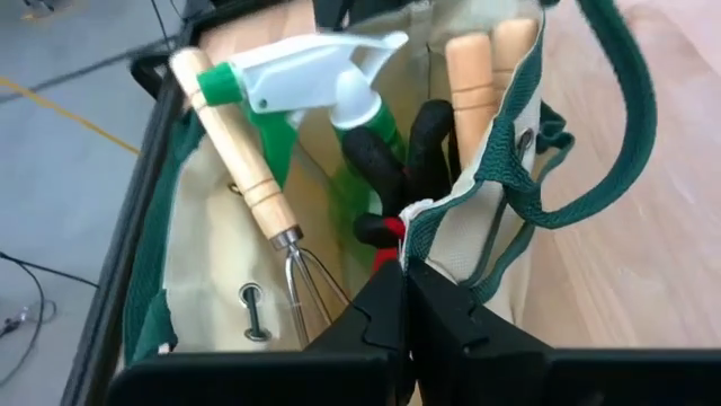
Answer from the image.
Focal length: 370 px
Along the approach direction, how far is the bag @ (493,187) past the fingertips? around 0.4 in
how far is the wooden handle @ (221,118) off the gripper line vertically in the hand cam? up by 1.6 in
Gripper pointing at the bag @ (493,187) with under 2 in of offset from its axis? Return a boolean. true
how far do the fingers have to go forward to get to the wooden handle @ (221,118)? around 1.6 in
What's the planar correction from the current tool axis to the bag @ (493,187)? right by 1.2 in / up by 0.9 in
